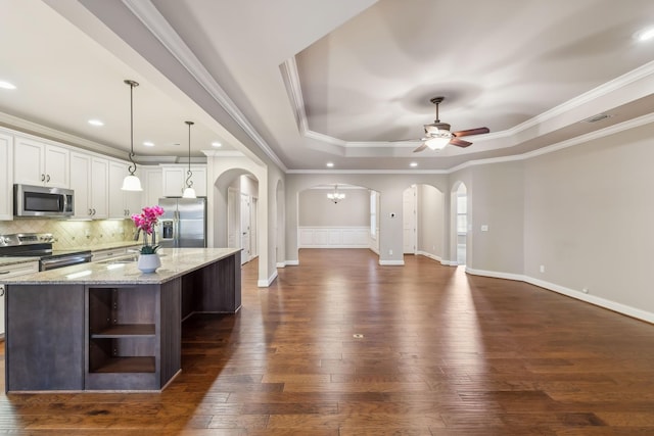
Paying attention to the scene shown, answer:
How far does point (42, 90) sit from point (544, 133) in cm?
662

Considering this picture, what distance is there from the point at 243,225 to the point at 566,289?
23.5 feet

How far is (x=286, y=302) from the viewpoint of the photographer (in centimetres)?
464

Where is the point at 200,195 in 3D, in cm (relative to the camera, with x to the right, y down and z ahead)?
(-254, -45, 591)

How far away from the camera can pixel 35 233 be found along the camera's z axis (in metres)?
4.25

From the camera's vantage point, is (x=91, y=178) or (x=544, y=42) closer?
(x=544, y=42)

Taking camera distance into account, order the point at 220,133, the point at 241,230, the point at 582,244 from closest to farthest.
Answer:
the point at 220,133
the point at 582,244
the point at 241,230

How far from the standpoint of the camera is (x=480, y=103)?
4.06m

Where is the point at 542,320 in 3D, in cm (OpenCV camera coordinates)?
(282, 134, 385)

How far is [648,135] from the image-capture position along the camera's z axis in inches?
148

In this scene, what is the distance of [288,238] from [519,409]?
21.7 ft

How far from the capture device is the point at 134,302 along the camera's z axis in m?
2.55

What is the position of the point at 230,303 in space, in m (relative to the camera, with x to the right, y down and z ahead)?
(-1.36, 1.21, 4.13)

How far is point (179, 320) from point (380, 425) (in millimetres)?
1841

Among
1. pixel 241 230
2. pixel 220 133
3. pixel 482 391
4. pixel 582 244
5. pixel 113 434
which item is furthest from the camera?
pixel 241 230

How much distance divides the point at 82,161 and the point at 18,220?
1.23 m

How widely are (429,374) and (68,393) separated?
2.89 m

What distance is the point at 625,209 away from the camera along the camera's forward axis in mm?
4051

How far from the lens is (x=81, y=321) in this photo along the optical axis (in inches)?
88.6

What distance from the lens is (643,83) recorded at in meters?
3.13

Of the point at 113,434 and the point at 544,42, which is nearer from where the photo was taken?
the point at 113,434

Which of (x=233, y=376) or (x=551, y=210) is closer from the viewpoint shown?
(x=233, y=376)

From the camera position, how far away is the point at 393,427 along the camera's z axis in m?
1.91
